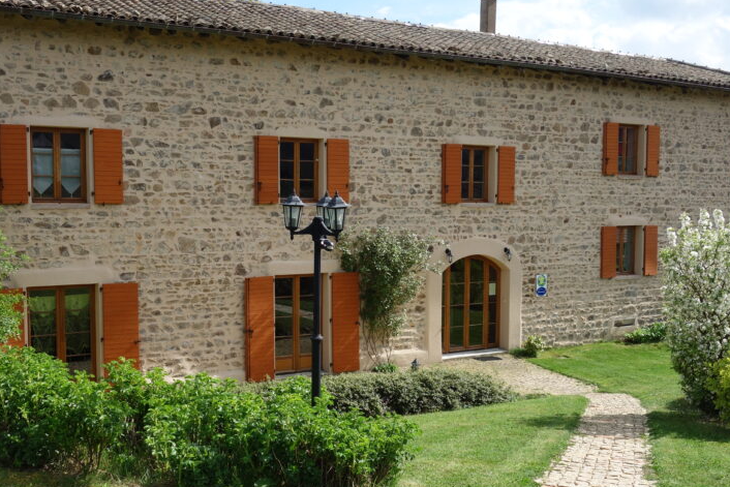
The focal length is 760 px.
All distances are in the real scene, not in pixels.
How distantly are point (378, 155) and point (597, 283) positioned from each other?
6.13 meters

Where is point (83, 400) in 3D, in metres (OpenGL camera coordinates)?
(-2.13, -1.19, -5.64)

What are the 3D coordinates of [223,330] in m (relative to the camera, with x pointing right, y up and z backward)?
(-2.25, -1.38, -11.94)

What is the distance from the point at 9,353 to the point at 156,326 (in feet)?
14.1

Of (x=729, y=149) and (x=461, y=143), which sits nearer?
(x=461, y=143)

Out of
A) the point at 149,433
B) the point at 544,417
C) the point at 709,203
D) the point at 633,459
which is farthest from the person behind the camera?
the point at 709,203

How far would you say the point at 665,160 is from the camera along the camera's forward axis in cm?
1721

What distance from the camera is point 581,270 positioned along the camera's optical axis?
52.8 feet

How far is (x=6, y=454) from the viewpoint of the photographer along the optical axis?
19.3ft

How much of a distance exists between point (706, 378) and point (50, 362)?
823 centimetres

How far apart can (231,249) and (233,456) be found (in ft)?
21.4

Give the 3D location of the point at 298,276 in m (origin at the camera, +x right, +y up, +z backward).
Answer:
(-1.13, -0.56, -12.75)

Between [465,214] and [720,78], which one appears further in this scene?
[720,78]

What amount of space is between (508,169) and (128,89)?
729 centimetres

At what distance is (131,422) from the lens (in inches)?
248

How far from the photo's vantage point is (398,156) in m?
13.5

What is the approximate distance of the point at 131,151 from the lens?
11095 mm

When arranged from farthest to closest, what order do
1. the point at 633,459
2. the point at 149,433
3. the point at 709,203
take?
1. the point at 709,203
2. the point at 633,459
3. the point at 149,433

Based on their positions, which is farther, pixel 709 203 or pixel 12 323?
pixel 709 203

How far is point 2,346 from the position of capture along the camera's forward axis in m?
8.57

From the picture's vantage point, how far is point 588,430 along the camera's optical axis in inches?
370

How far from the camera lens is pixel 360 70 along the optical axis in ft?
42.7

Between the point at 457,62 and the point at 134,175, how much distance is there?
6304 millimetres
